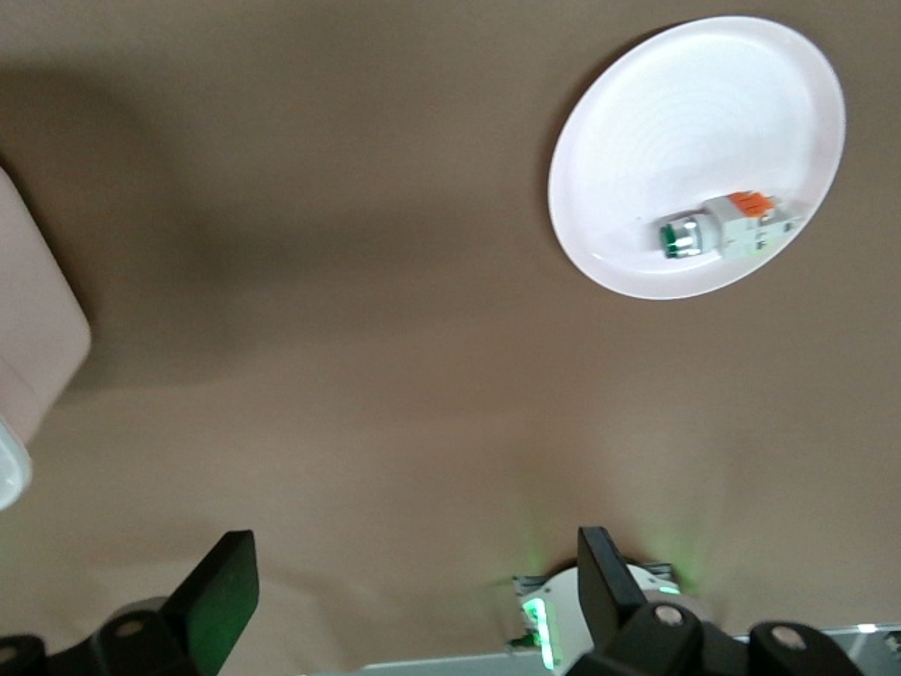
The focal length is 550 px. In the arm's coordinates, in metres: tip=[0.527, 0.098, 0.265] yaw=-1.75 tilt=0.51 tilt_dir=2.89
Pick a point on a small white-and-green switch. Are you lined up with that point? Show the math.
Small white-and-green switch: at (720, 226)
Where the gripper would land: (446, 202)
Offset right in the image ≈ 0.182 m
Offset up in the image ≈ -0.007 m
Image right, in the arm's axes = (cos(yaw), sin(yaw)) = (cos(-1.75), sin(-1.75)) = (-0.178, -0.984)
Image up, in the arm's axes = (-sin(yaw), cos(yaw)) = (0.984, -0.178)
Move = offset right · image right + offset up · image up = 0.182 · (-0.178, -0.984) + (-0.007) · (0.984, -0.178) = (-0.039, -0.178) m
New position = tip + move = (0.527, 0.098) + (-0.039, -0.178) = (0.488, -0.080) m
Distance to move = √((-0.039)² + (-0.178)²) = 0.182 m
Lined up (within 0.02 m)? 0.182 ≥ 0.02, so no
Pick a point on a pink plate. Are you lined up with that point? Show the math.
Pink plate: at (660, 127)
Where the gripper would land: (446, 202)
Offset right in the image ≈ 0.138 m
Offset up in the image ≈ 0.051 m
Image right, in the arm's axes = (cos(yaw), sin(yaw)) = (cos(-1.75), sin(-1.75)) = (-0.178, -0.984)
Image up, in the arm's axes = (-sin(yaw), cos(yaw)) = (0.984, -0.178)
Move = offset right · image right + offset up · image up = 0.138 · (-0.178, -0.984) + 0.051 · (0.984, -0.178) = (0.026, -0.145) m
New position = tip + move = (0.527, 0.098) + (0.026, -0.145) = (0.553, -0.047) m
Distance to move = √(0.026² + (-0.145)²) = 0.147 m
Lined up (within 0.02 m)? 0.147 ≥ 0.02, so no
